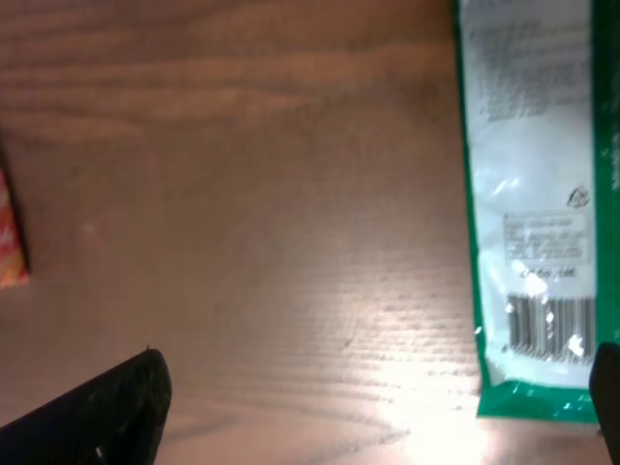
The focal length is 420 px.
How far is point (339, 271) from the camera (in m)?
0.222
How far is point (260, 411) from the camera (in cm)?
25.0
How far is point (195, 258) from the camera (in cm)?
24.1
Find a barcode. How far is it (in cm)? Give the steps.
Position in the image: (552, 322)
Opposite edges: (511, 327), (593, 331)
Size in pixels = sqrt((593 - 511)^2 + (331 - 327)^2) = 82 px
Actual size: about 3.5 cm
Distance from the camera = focal length * actual size / size in pixels = 420 * 3.5 / 82 = 17.9 cm
